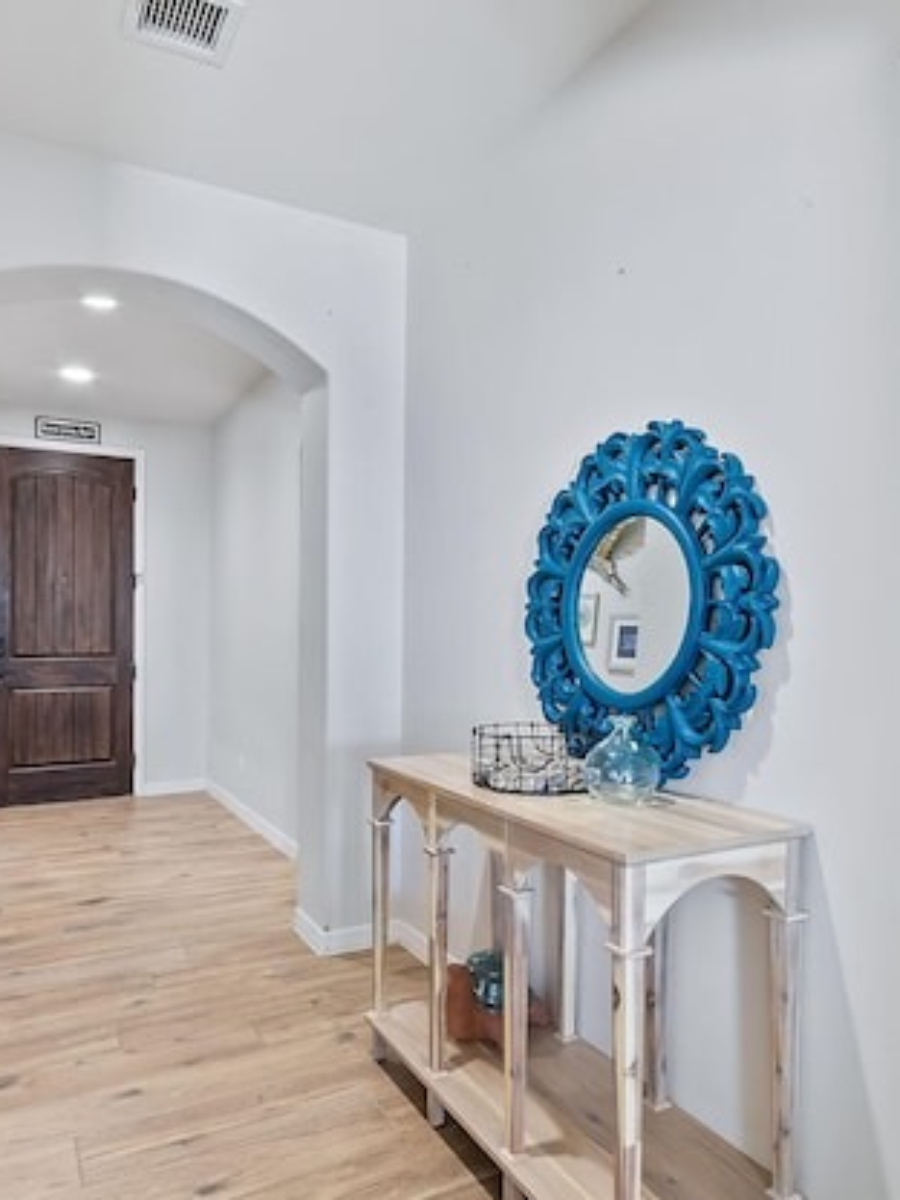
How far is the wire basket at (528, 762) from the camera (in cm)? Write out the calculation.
Endpoints: (470, 760), (583, 761)
Physical size ≈ 27.8 cm
Size in pixels = √((583 - 470)² + (761 - 760)²) = 113 px
Focal length ≈ 860 px
Depth = focal length × physical size / size in pixels = 860 × 27.8 / 113 = 211.6 cm
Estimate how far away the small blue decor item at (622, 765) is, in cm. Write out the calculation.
Endpoints: (621, 715), (621, 804)
Physical size ≈ 19.4 cm
Size in pixels = 804 - 715 = 89 px
Depth = focal length × physical size / size in pixels = 860 × 19.4 / 89 = 187.5 cm
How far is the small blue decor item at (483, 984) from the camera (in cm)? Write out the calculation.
Endpoints: (486, 949), (488, 1011)
Physical size ≈ 16.4 cm
Size in pixels = √((488 - 486)² + (1011 - 949)²) = 62 px
Depth = focal length × physical size / size in pixels = 860 × 16.4 / 62 = 227.5 cm
